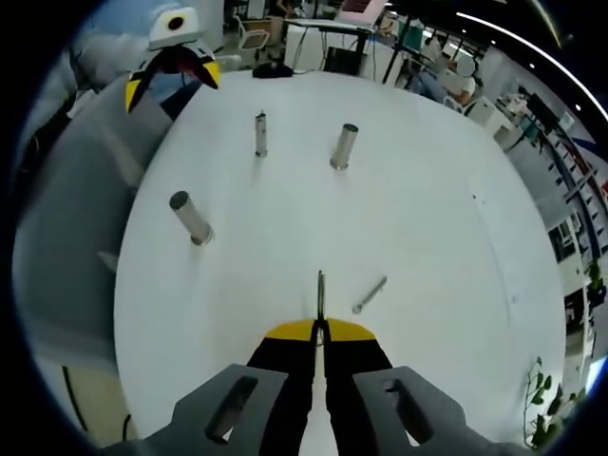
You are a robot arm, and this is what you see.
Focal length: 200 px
Query: depth from camera for the loose pin located at 370,294
Result: 195 millimetres
Query: Tell me the distance from the camera to the point at 225,157.
Result: 251 millimetres
Query: Could you estimate how far the point at 183,316 is from the camera?
Result: 154 millimetres
Query: How far back from the lens is the point at 374,382?
Result: 49 millimetres
Query: Tell me the distance from the viewpoint to the point at 212,341.
Result: 150 millimetres
Query: Checking: how far is the point at 442,147 from my camera right now?
Result: 371 millimetres
Query: Which is closer to the camera if you compare the point at 368,131 and the point at 454,117?
Result: The point at 368,131
Query: Distance of the point at 368,131 relative to the loose pin located at 370,294?
Result: 288 millimetres
